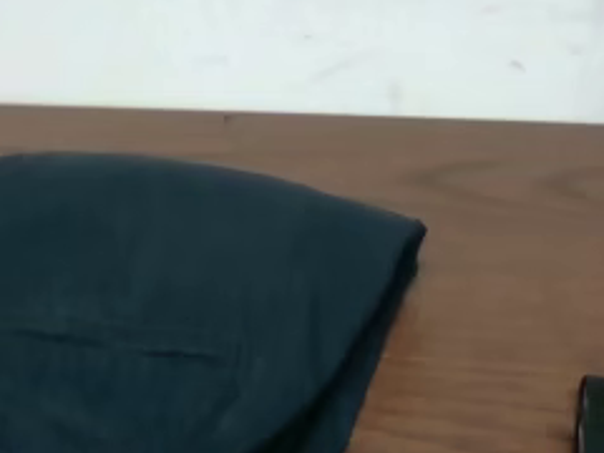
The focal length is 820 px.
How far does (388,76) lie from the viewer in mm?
589

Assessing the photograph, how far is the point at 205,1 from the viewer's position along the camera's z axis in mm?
588

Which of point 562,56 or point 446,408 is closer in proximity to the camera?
point 446,408

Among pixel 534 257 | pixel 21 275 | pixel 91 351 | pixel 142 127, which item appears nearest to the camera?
pixel 91 351

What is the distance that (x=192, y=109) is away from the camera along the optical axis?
24.95 inches

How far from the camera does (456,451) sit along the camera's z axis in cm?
31.9

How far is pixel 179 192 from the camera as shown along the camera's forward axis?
40.8 cm

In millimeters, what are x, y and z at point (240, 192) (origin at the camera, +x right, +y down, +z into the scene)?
(-28, -16, 406)

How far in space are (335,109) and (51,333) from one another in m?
0.327

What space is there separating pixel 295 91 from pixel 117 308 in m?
0.303

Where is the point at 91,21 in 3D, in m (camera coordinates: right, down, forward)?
(-0.145, -0.145, 0.612)

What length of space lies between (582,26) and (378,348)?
0.300m

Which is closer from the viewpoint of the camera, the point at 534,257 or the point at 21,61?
the point at 534,257

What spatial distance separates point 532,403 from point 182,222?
6.96 inches

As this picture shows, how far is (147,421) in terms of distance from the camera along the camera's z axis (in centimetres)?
29.7

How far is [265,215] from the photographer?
389 millimetres

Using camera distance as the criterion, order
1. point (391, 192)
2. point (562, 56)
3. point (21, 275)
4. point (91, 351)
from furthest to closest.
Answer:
1. point (562, 56)
2. point (391, 192)
3. point (21, 275)
4. point (91, 351)

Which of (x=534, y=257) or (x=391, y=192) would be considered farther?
(x=391, y=192)

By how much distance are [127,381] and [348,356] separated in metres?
0.084

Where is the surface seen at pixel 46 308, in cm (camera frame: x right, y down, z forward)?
(-10.0, 3.3, 34.8)

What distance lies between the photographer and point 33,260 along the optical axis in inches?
14.65

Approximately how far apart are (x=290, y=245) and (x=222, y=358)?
71mm

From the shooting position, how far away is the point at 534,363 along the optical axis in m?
0.360
